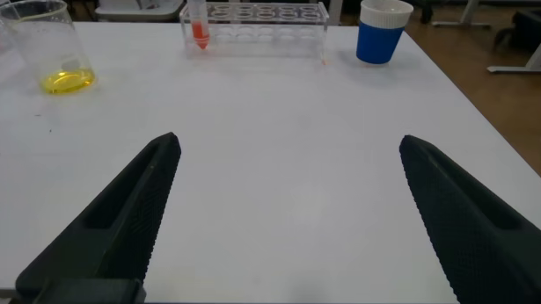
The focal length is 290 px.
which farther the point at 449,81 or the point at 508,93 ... The point at 508,93
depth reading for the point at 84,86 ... 427 millimeters
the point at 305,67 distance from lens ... 485 millimeters
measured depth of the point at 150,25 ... 617 millimeters
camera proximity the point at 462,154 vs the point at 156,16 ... The point at 462,154
